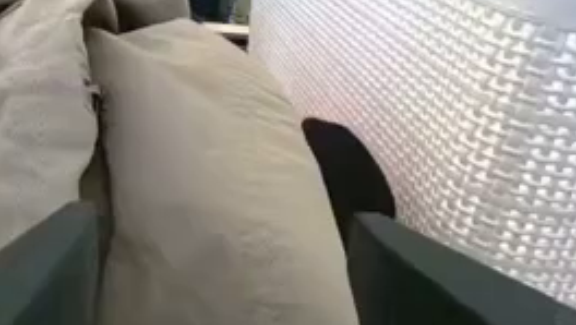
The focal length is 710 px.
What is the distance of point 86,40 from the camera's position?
155 mm

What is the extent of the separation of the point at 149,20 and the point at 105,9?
0.047 feet

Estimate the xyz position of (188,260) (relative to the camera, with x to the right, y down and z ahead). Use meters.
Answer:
(-0.019, 0.018, 0.131)

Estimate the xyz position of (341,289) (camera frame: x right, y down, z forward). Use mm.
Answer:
(9, 23, 137)

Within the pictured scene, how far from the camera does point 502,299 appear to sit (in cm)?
7.9

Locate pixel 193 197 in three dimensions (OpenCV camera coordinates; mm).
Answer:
(-18, 7, 135)

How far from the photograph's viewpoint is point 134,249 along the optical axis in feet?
0.444

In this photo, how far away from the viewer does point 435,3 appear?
8.24 inches

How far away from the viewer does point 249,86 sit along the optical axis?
165 millimetres

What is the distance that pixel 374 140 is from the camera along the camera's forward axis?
25.3cm

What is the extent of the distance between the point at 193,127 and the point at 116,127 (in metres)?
0.016

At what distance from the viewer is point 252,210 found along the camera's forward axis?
0.137m

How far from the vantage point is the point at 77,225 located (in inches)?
3.66

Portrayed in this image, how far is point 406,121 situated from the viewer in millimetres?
232
